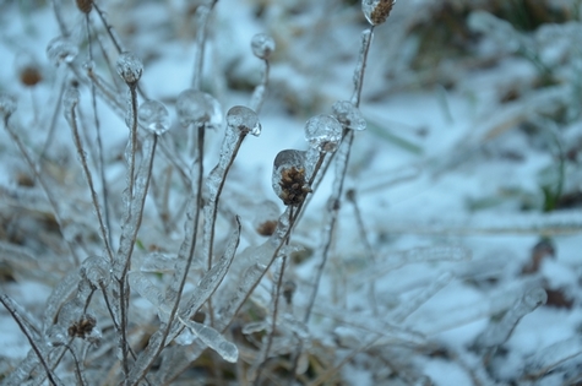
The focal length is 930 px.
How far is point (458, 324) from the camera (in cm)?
38.2
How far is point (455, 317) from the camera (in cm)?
38.4
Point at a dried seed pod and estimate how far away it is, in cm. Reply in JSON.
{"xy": [291, 177], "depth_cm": 26.6}
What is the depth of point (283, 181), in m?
0.268
